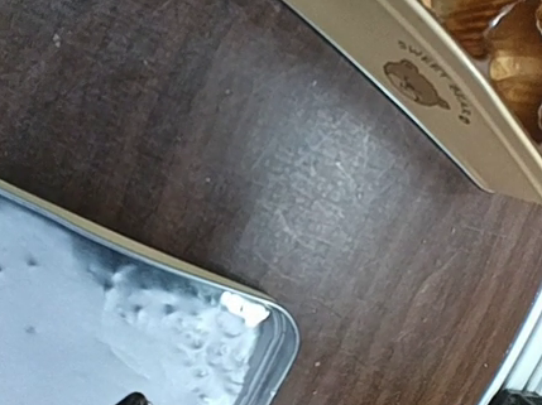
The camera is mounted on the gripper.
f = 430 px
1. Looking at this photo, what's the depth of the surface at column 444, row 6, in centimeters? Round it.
Looking through the camera, the surface at column 444, row 6 is about 14 cm away.
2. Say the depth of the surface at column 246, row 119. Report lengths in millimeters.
In this image, the depth of the surface at column 246, row 119 is roughly 152 mm.
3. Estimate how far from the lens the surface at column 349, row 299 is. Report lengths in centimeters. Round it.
The estimated depth of the surface at column 349, row 299 from the camera is 18 cm.
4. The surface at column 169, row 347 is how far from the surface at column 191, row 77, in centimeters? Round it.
Between the surface at column 191, row 77 and the surface at column 169, row 347, the distance is 10 cm.
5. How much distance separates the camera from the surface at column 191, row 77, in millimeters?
The surface at column 191, row 77 lies at roughly 143 mm from the camera.
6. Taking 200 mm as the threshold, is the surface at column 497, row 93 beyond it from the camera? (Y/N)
N.
